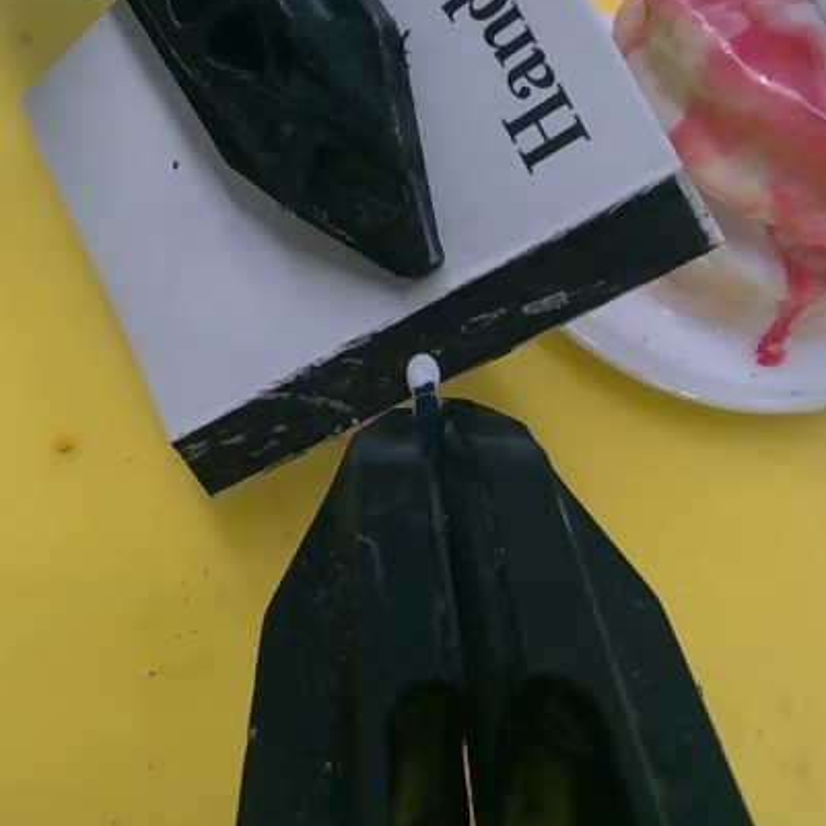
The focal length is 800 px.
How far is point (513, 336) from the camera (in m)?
0.11
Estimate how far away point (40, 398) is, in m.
0.15
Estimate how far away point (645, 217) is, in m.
0.10
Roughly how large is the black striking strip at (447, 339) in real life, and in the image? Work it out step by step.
Actual size ≈ 8.2 cm
Edges: (193, 471), (693, 213)
Apparent size = √((693 − 193)² + (471 − 213)²) = 563 px
